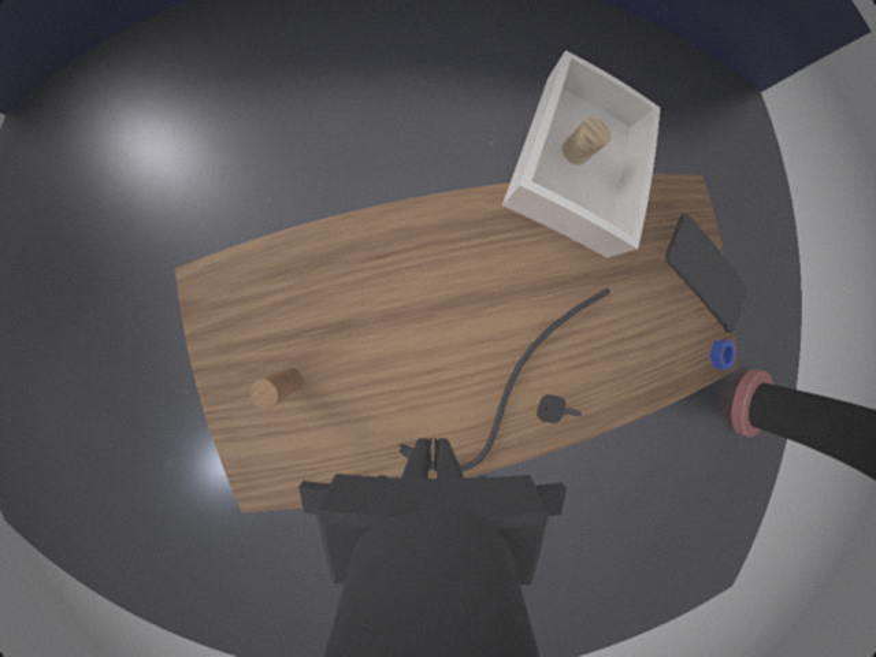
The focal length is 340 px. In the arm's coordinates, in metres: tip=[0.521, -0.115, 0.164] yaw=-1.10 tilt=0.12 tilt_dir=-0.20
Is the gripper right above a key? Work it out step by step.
Key: at (553, 409)
Where the gripper would land: (422, 393)
Gap right in the image ≈ 0.115 m
Gap up in the image ≈ -0.017 m
Image right, in the arm's axes = (cos(yaw), sin(yaw)) = (cos(-1.10), sin(-1.10)) = (0.454, -0.891)
Image up, in the arm's axes = (-sin(yaw), cos(yaw)) = (0.891, 0.454)
Move = gap right * image right + gap up * image up = 0.115 * (0.454, -0.891) + (-0.017) * (0.891, 0.454) = (0.037, -0.110) m
New position = tip + move = (0.521, -0.115) + (0.037, -0.110) = (0.558, -0.225) m
Distance to move = sqrt(0.037^2 + (-0.110)^2) = 0.116 m
Lined up (within 0.02 m)? 0.116 >= 0.02, so no
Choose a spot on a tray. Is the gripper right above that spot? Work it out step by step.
Tray: at (597, 178)
Where the gripper would land: (422, 393)
Gap right in the image ≈ 0.165 m
Gap up in the image ≈ 0.200 m
Image right, in the arm's axes = (cos(yaw), sin(yaw)) = (cos(-1.10), sin(-1.10)) = (0.454, -0.891)
Image up, in the arm's axes = (-sin(yaw), cos(yaw)) = (0.891, 0.454)
Move = gap right * image right + gap up * image up = 0.165 * (0.454, -0.891) + 0.200 * (0.891, 0.454) = (0.253, -0.056) m
New position = tip + move = (0.521, -0.115) + (0.253, -0.056) = (0.774, -0.171) m
Distance to move = sqrt(0.253^2 + (-0.056)^2) = 0.259 m
Lined up (within 0.02 m)? 0.259 >= 0.02, so no
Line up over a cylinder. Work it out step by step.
Cylinder: at (275, 388)
Where the gripper would land: (422, 393)
Gap right in the image ≈ -0.102 m
Gap up in the image ≈ 0.015 m
Image right, in the arm's axes = (cos(yaw), sin(yaw)) = (cos(-1.10), sin(-1.10)) = (0.454, -0.891)
Image up, in the arm's axes = (-sin(yaw), cos(yaw)) = (0.891, 0.454)
Move = gap right * image right + gap up * image up = -0.102 * (0.454, -0.891) + 0.015 * (0.891, 0.454) = (-0.033, 0.098) m
New position = tip + move = (0.521, -0.115) + (-0.033, 0.098) = (0.488, -0.017) m
Distance to move = sqrt((-0.033)^2 + 0.098^2) = 0.103 m
Lined up before the move (within 0.02 m)? 0.103 >= 0.02, so no
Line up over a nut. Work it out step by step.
Nut: at (717, 353)
Where the gripper would land: (422, 393)
Gap right in the image ≈ 0.327 m
Gap up in the image ≈ 0.028 m
Image right, in the arm's axes = (cos(yaw), sin(yaw)) = (cos(-1.10), sin(-1.10)) = (0.454, -0.891)
Image up, in the arm's axes = (-sin(yaw), cos(yaw)) = (0.891, 0.454)
Move = gap right * image right + gap up * image up = 0.327 * (0.454, -0.891) + 0.028 * (0.891, 0.454) = (0.173, -0.279) m
New position = tip + move = (0.521, -0.115) + (0.173, -0.279) = (0.694, -0.394) m
Distance to move = sqrt(0.173^2 + (-0.279)^2) = 0.328 m
Lined up before the move (within 0.02 m)? 0.328 >= 0.02, so no
